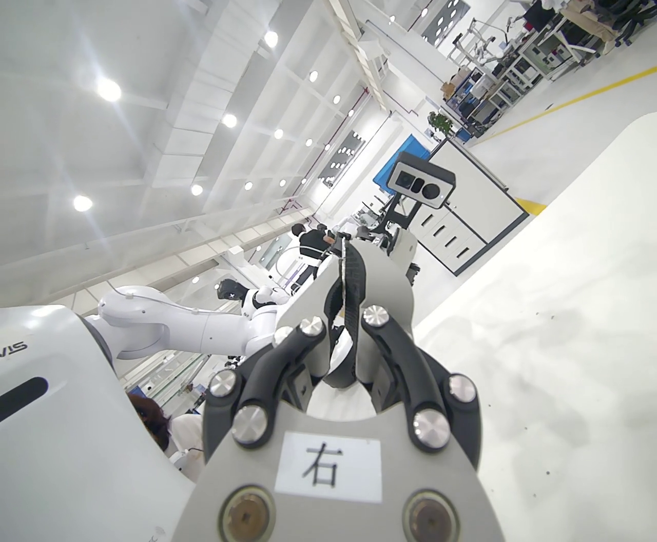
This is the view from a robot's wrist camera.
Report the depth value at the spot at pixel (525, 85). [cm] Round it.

457

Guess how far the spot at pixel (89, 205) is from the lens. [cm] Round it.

288

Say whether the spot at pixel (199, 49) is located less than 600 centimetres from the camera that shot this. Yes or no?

yes

